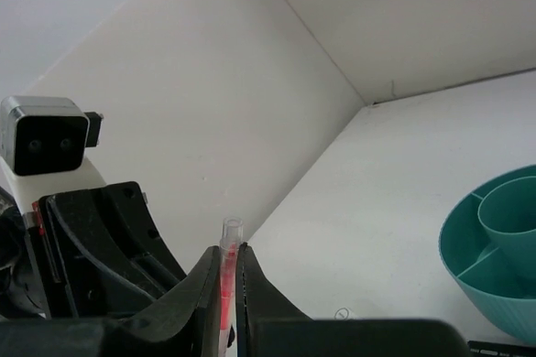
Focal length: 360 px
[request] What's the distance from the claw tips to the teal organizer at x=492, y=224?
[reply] Around 10.5 in, I'd say.
